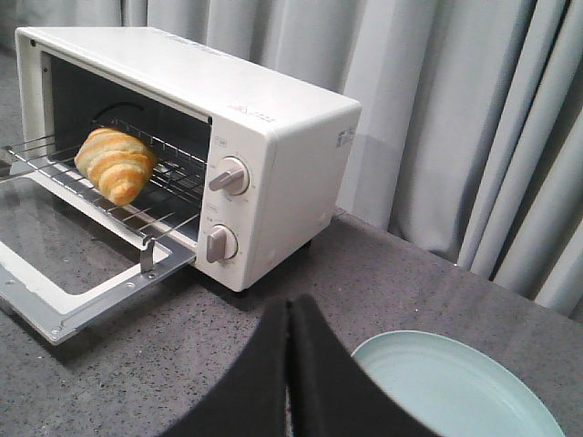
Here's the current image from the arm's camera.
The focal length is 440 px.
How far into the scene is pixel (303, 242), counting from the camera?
55.4 cm

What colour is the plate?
The plate is pale green.

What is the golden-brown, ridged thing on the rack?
It is a croissant.

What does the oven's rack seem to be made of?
The rack seems to be made of metal wire.

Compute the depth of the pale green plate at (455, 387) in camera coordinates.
43.9 cm

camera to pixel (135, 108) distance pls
64.8 cm

